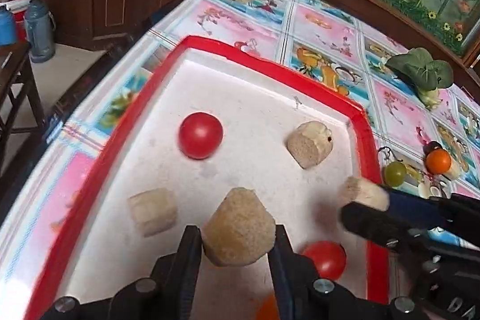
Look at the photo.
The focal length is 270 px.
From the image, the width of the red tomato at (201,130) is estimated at 3 cm.
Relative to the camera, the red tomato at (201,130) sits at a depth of 18 cm.
